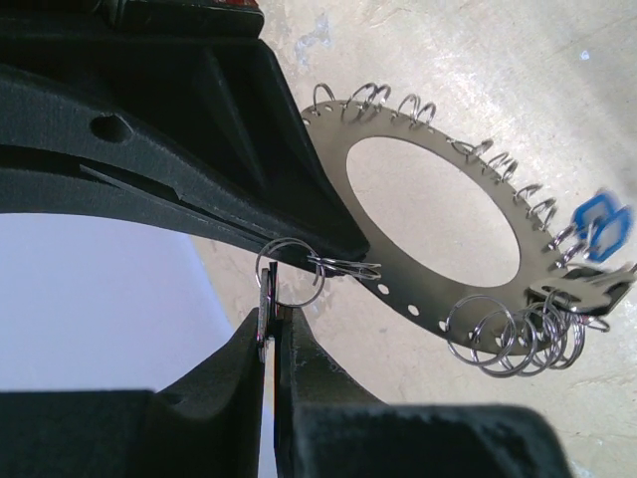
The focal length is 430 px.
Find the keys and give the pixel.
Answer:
(602, 224)

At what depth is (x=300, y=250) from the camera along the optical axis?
0.423 ft

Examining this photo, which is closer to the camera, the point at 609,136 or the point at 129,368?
the point at 609,136

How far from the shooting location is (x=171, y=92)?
0.12m

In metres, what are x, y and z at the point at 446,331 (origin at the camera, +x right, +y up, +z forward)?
(0.040, -0.029, 0.137)

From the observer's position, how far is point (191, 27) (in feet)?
0.40

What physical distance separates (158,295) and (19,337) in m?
0.21

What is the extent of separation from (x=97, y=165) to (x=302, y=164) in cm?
6.1

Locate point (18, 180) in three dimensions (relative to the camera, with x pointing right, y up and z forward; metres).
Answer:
(-0.080, 0.015, 0.109)

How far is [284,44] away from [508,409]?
1.538 ft

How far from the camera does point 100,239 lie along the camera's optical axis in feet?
2.30

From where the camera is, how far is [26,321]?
59.3 centimetres

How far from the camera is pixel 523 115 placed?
294mm

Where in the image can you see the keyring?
[322, 94]

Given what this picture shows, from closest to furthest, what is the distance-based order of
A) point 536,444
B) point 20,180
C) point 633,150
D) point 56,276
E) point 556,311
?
point 536,444
point 20,180
point 556,311
point 633,150
point 56,276

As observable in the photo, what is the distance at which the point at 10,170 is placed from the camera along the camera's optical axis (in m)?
0.11

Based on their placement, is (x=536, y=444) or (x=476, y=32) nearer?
(x=536, y=444)

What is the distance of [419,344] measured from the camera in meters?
0.41

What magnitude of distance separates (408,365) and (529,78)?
280 mm
